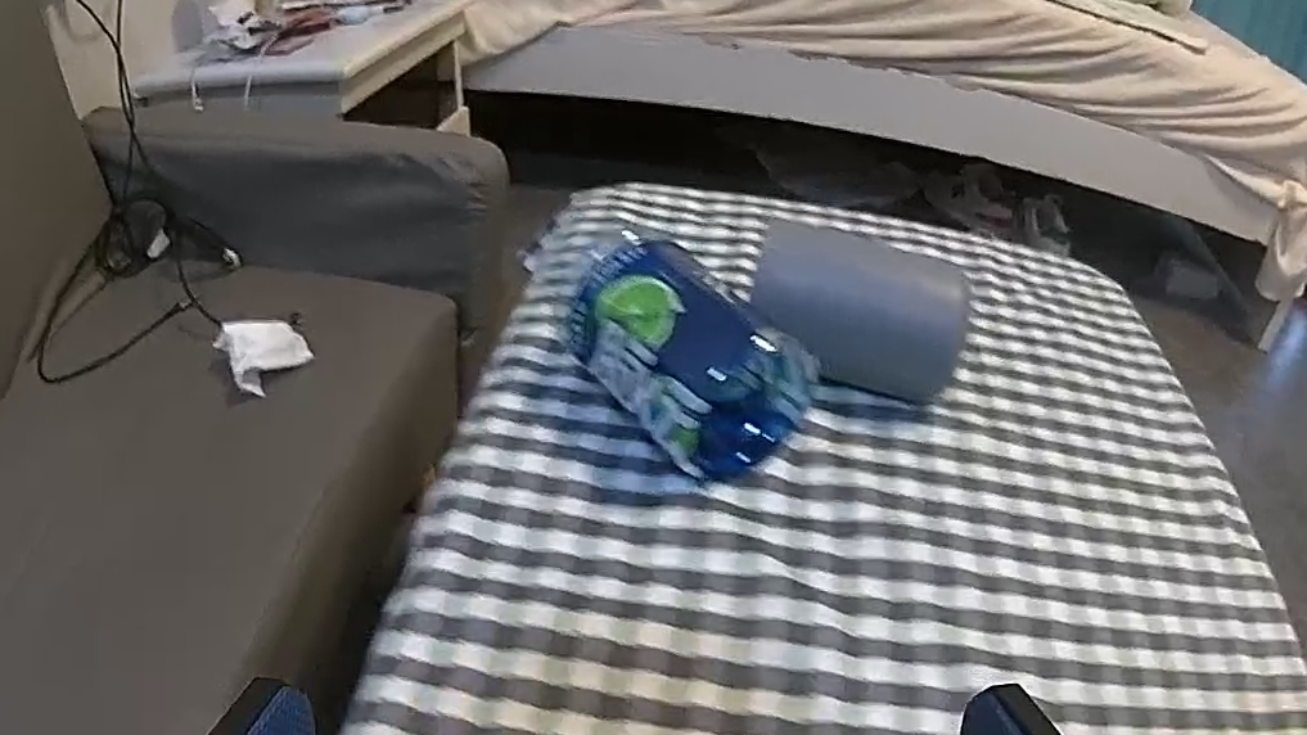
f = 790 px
What is the depth value of the bottle at (716, 387)?
Answer:
11.1 inches
How wide do my fingers need to spread to hold the bottle at (716, 387)?
Answer:
2.4 inches
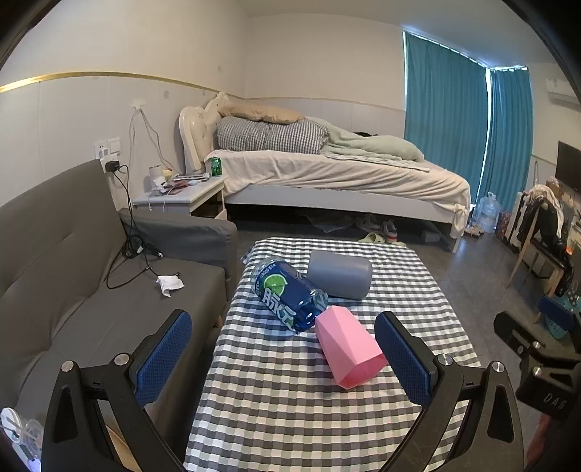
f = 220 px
What is the depth value of the bottle at (291, 295)?
Answer:
11.1 inches
